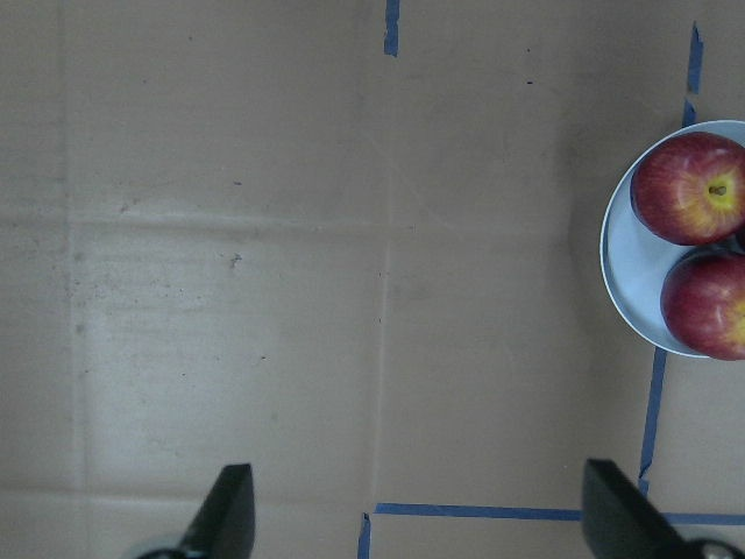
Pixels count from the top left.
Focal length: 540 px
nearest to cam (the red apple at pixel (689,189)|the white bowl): The red apple.
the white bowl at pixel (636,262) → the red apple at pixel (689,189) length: 8.4 centimetres.
